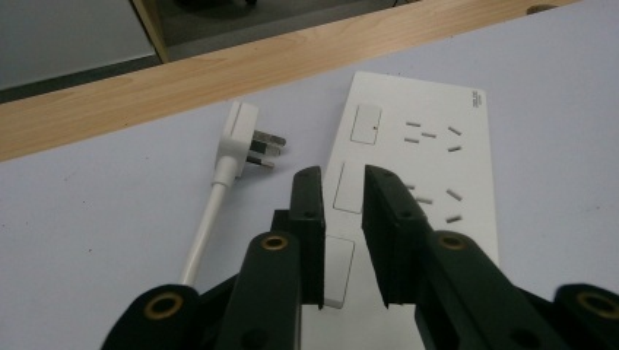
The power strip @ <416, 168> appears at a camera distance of seven inches.
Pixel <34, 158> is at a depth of eight inches.
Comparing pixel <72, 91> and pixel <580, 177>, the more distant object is pixel <72, 91>.
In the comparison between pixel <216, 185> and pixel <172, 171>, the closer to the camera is pixel <216, 185>.
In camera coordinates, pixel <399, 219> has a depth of three inches.
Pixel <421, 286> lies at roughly three inches from the camera.
